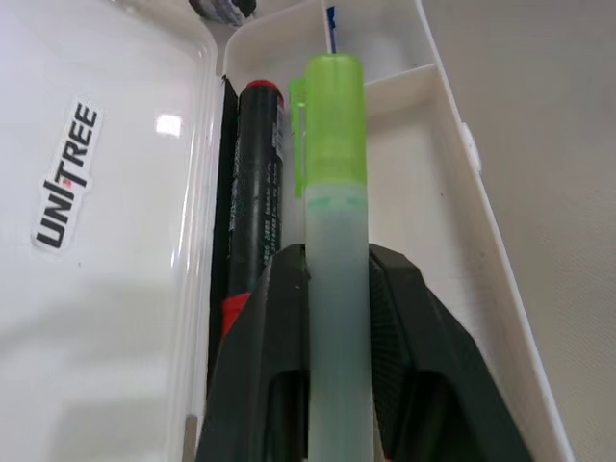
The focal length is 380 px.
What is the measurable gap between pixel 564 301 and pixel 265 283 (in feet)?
0.278

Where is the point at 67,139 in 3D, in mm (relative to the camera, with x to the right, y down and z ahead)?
(-76, -30, 119)

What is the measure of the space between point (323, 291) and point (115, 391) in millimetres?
62

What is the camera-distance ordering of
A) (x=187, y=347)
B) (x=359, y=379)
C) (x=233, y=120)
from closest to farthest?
(x=359, y=379) < (x=187, y=347) < (x=233, y=120)

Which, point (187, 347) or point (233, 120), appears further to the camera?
point (233, 120)

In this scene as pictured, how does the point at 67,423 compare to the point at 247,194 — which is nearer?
the point at 67,423

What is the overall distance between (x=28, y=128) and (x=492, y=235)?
0.140 m

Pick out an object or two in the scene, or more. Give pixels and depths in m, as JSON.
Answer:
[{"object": "green marker", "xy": [335, 192], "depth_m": 0.092}]

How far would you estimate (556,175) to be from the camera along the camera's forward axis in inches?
4.65

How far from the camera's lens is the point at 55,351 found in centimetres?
9.5

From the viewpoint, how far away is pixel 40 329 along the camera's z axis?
95 millimetres

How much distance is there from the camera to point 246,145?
0.135 metres

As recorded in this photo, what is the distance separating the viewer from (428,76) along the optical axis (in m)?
0.129

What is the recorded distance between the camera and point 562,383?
0.316ft

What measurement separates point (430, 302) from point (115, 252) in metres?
0.091

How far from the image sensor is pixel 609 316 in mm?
99

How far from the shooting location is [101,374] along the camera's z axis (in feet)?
0.322

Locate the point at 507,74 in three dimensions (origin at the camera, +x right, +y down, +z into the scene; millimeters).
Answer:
(74, -58, 139)
